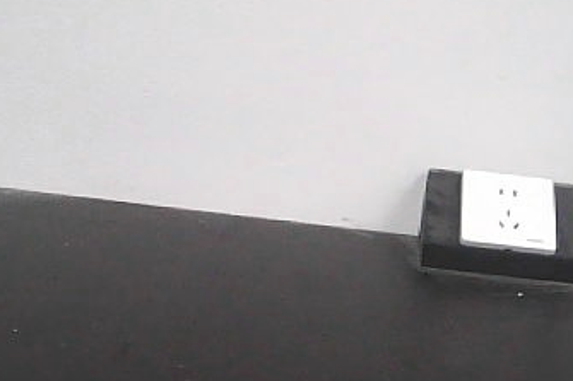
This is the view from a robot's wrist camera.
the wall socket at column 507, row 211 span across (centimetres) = 8.6
